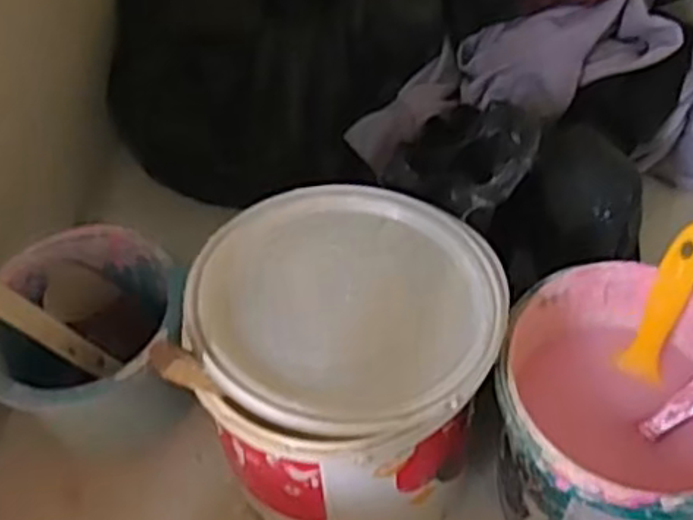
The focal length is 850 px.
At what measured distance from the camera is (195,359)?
0.449 meters

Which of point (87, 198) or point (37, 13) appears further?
point (87, 198)

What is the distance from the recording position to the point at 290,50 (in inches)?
28.02

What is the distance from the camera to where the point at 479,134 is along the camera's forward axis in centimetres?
53.6

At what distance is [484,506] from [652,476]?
123 millimetres

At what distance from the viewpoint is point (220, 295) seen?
18.90 inches

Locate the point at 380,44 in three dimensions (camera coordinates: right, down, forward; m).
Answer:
(0.031, -0.190, 0.727)

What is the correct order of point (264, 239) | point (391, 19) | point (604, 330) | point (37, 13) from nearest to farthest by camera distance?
point (264, 239)
point (604, 330)
point (37, 13)
point (391, 19)

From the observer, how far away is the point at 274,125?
72.4cm

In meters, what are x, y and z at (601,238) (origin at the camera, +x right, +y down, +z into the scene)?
(0.194, -0.017, 0.628)

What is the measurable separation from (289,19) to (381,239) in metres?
0.280

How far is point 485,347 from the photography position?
0.464 metres

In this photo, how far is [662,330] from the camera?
1.760 feet

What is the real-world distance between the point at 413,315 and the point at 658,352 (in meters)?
0.180

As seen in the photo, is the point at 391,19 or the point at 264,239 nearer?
the point at 264,239

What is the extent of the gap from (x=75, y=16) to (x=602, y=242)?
46.6cm

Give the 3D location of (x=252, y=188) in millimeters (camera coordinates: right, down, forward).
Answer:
(-78, -63, 731)

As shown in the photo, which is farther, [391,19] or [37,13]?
[391,19]

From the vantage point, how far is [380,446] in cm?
45.2

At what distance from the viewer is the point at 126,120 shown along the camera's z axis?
0.800 metres

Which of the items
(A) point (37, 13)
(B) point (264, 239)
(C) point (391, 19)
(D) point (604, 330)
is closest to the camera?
(B) point (264, 239)

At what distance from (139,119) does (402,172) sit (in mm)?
335

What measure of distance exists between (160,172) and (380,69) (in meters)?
0.219
